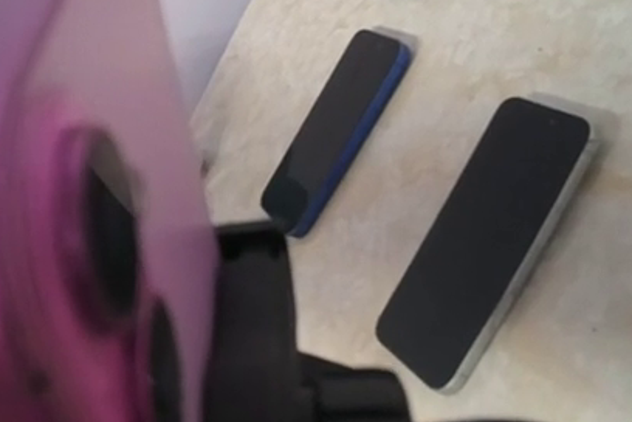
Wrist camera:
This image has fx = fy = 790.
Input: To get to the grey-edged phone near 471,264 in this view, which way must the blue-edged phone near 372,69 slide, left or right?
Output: Right
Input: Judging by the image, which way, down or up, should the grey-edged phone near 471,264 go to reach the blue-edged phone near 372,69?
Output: Up
